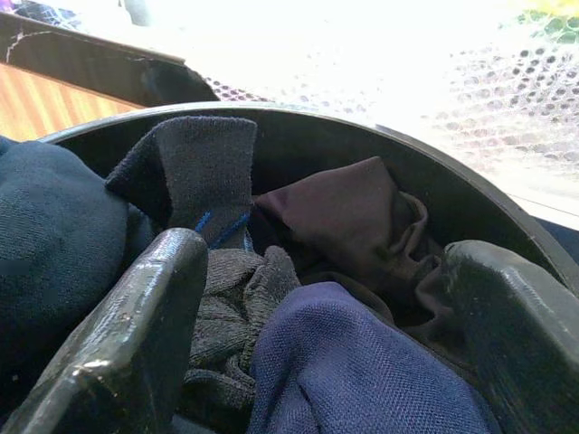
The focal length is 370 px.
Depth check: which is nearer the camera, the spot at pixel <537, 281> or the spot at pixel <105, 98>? The spot at pixel <537, 281> is closer.
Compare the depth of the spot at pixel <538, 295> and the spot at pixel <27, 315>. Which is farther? That would be the spot at pixel <27, 315>.
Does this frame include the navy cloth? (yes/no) Yes
